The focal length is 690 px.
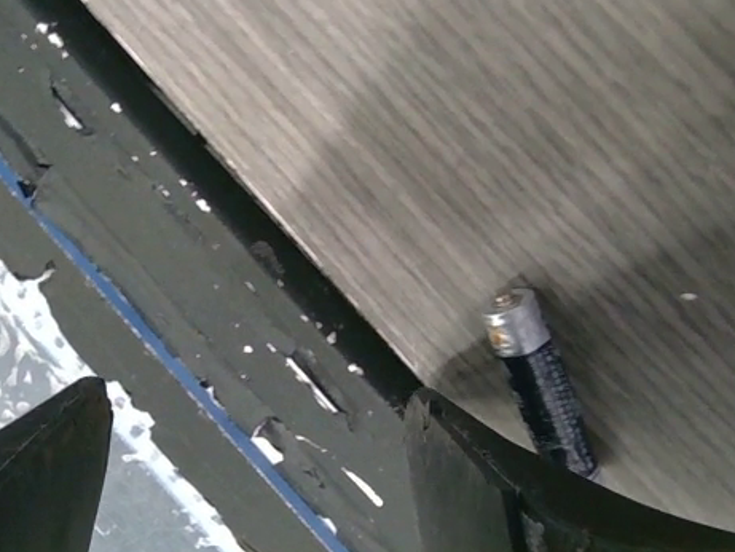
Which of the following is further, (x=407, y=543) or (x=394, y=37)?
(x=407, y=543)

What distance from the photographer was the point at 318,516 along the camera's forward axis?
7.99 inches

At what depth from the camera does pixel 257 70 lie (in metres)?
0.14

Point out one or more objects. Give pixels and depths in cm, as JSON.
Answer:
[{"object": "black mounting rail", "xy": [227, 332], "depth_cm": 18.5}]

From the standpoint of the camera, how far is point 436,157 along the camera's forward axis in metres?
0.13

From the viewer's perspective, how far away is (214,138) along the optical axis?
0.15 meters

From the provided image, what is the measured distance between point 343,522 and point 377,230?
0.322ft

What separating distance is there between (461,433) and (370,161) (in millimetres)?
55

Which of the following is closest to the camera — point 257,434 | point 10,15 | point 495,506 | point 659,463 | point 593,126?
point 495,506

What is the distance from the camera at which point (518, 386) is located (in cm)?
13.0

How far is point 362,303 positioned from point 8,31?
12.0cm

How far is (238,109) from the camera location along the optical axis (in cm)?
14.7

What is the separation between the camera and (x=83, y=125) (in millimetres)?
180

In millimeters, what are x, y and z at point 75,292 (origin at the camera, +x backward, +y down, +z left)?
(-214, 5, 95)

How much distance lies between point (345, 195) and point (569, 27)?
0.174 feet

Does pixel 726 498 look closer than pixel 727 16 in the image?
No

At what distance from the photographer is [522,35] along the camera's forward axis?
0.11m

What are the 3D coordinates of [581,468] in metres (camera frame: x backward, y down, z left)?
(-0.133, 0.036, -0.039)
